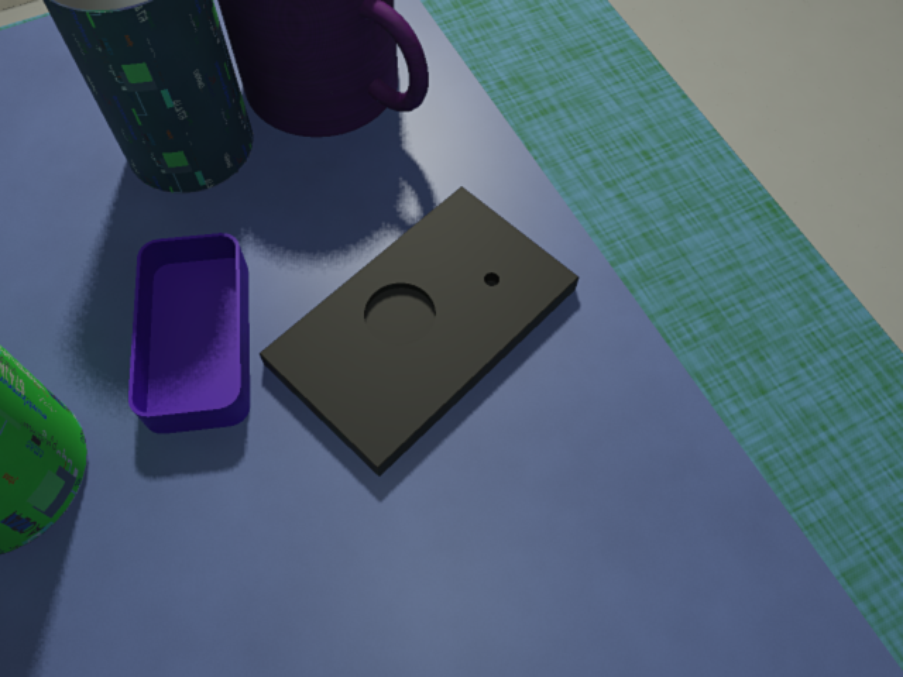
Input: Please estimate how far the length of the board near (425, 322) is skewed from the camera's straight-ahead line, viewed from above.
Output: around 43 degrees
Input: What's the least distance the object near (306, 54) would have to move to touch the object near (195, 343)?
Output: around 0.08 metres
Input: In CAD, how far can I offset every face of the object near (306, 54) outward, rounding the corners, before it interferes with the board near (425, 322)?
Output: around 0.05 metres
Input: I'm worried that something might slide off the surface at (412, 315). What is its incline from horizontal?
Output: around 0 degrees
